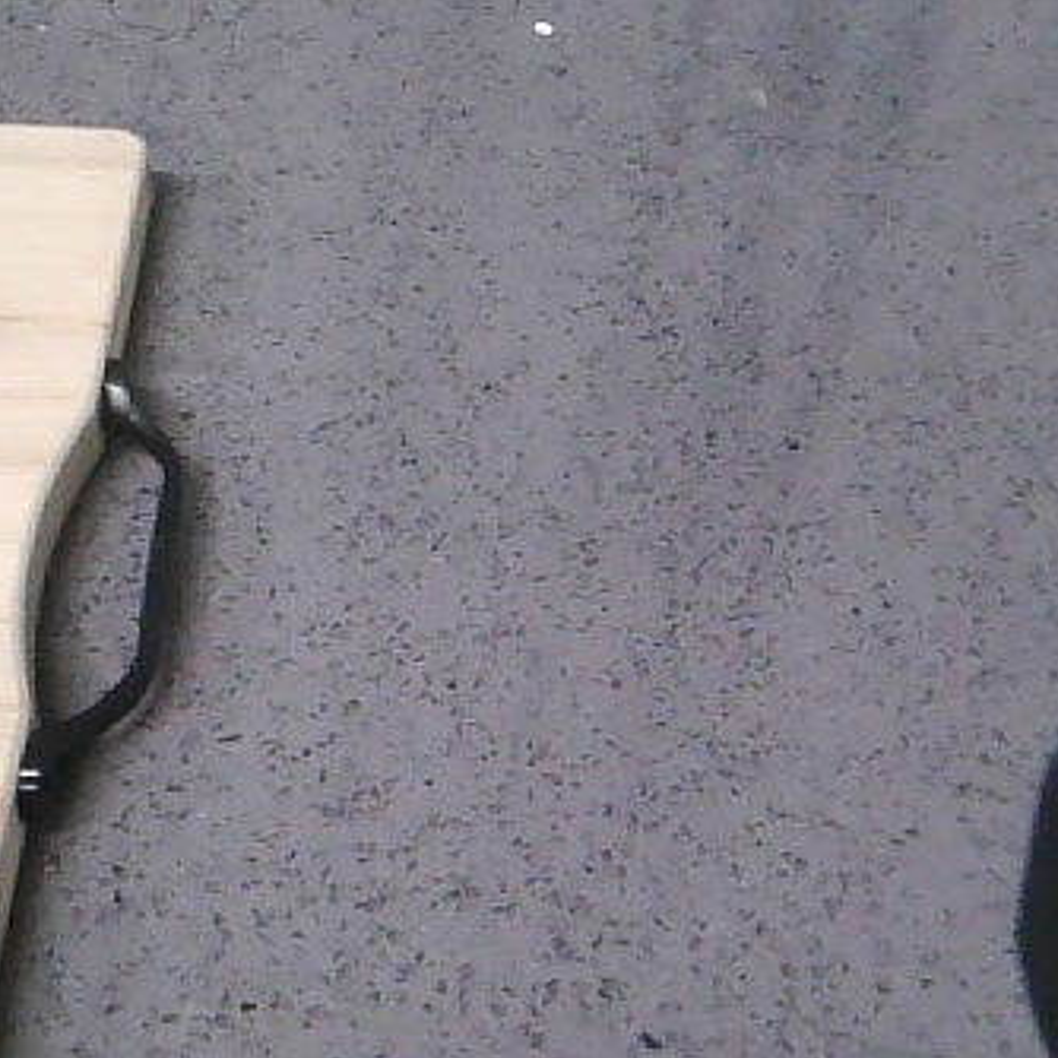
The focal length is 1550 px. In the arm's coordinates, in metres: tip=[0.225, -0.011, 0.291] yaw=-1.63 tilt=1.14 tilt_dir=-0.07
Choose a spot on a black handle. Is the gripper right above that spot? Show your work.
Black handle: at (58, 739)
Spot straight below the gripper: below the picture
Error right in the picture ≈ -0.087 m
Error up in the picture ≈ 0.107 m
Picture right, in the arm's axes = (cos(yaw), sin(yaw)) = (cos(-1.63), sin(-1.63)) = (-0.059, -0.998)
Picture up, in the arm's axes = (-sin(yaw), cos(yaw)) = (0.998, -0.059)
Move = error right · picture right + error up · picture up = -0.087 · (-0.059, -0.998) + 0.107 · (0.998, -0.059) = (0.112, 0.081) m
Goal = tip + move = (0.225, -0.011) + (0.112, 0.081) = (0.337, 0.070) m
Distance to move = √(0.112² + 0.081²) = 0.138 m
Lined up (within 0.02 m)? 0.138 ≥ 0.02, so no
